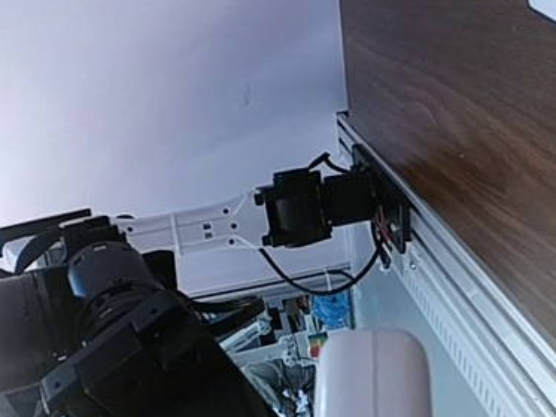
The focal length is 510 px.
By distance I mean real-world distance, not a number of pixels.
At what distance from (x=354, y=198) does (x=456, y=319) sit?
0.21 meters

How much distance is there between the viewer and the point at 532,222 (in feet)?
0.92

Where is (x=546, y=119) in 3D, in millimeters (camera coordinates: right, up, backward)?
(145, 49, -246)

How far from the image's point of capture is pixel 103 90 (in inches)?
28.39

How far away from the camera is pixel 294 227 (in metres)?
0.57

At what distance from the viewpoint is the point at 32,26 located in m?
0.67

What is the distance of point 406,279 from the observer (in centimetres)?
57.4

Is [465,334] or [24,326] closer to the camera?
[24,326]

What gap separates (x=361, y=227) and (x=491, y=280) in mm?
406

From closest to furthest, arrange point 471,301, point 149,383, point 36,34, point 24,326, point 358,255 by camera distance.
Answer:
point 149,383
point 24,326
point 471,301
point 36,34
point 358,255

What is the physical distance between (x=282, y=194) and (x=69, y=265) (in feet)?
1.11

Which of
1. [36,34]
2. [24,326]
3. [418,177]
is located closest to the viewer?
[24,326]

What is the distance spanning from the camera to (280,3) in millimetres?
695

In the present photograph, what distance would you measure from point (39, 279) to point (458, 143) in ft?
1.00

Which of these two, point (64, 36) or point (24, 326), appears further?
point (64, 36)

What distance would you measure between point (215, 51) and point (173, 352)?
2.034 ft

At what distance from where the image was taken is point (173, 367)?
16.5 centimetres

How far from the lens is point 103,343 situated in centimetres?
16.9

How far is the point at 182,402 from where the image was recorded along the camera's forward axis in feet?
0.56

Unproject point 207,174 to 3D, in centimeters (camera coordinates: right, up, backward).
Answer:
(-11.0, 5.2, -79.2)

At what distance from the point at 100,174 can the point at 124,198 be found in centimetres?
5.5

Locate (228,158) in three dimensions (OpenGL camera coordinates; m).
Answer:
(-0.077, 0.077, -0.786)

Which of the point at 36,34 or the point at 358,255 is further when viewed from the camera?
the point at 358,255
